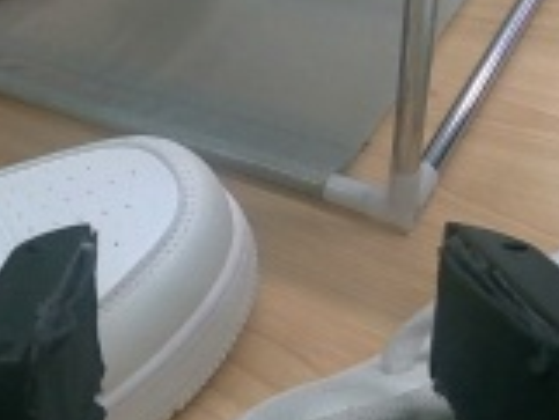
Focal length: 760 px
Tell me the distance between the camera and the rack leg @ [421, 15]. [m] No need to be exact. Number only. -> 0.22
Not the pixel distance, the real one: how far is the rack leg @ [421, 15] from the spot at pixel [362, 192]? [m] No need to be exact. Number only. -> 0.08
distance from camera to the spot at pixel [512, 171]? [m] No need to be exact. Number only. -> 0.30
